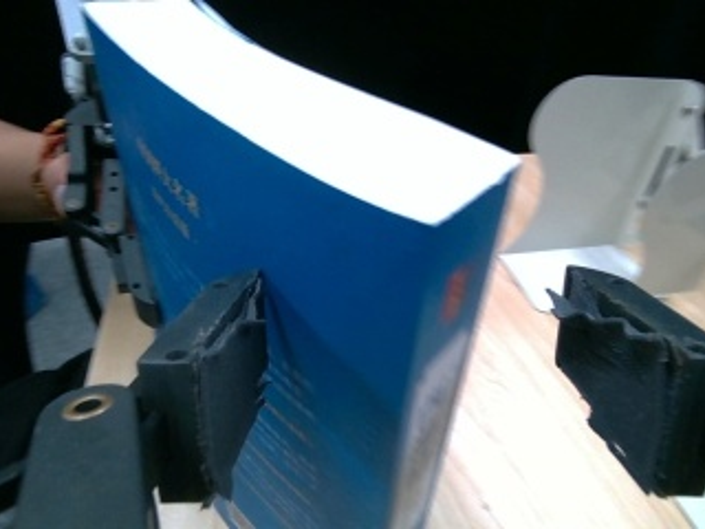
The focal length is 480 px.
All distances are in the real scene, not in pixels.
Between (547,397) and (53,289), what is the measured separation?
1.38 meters

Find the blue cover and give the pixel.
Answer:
(305, 331)

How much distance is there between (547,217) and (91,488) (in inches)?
18.15

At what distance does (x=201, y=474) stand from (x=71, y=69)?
264 millimetres

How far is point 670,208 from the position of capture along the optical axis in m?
0.34

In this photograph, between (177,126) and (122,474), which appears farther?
(177,126)

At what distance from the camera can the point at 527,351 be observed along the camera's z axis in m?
0.37

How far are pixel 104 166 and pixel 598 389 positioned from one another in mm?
242

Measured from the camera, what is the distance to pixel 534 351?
0.37 meters

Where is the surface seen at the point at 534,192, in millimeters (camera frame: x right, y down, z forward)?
(224, -88, 578)

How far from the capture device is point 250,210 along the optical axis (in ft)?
0.36

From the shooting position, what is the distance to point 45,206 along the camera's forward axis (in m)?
0.35

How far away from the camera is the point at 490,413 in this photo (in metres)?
0.32

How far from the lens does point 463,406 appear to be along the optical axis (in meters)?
0.33

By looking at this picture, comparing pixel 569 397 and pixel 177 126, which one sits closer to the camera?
pixel 177 126

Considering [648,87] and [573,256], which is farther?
[573,256]

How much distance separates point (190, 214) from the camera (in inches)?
5.32

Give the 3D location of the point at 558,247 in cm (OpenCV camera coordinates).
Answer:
(21.1, -1.7, 47.9)
